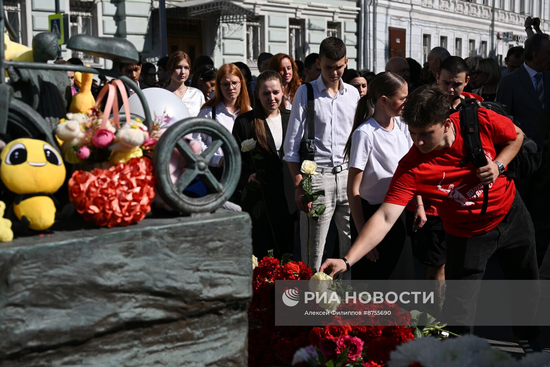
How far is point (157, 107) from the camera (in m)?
2.188
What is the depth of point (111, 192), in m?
1.627
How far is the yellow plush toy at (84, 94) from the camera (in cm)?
200.8
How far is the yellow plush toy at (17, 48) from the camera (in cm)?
189.6
